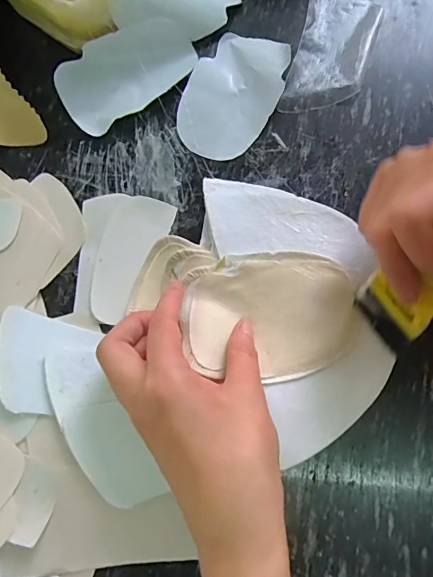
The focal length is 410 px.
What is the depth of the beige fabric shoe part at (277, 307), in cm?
26.4
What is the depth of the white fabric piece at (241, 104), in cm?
32.0
